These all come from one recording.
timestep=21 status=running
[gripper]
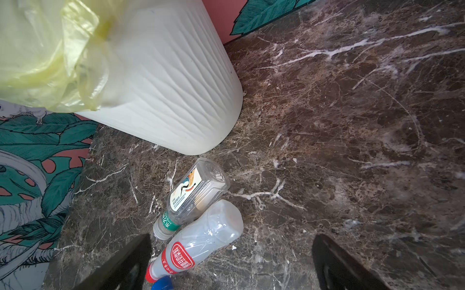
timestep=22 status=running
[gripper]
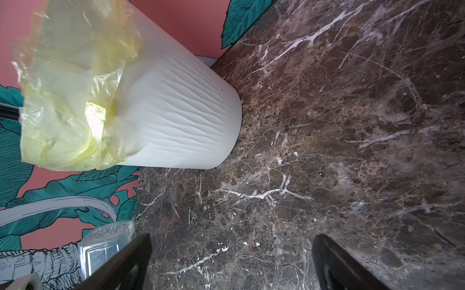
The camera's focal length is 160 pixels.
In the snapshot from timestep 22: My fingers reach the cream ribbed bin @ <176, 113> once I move 8.0 cm to the left, 2.3 cm up and 18.6 cm forward.
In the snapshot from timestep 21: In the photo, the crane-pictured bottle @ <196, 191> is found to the left of the gripper.
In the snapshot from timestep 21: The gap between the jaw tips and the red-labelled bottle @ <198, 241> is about 16.0 cm.
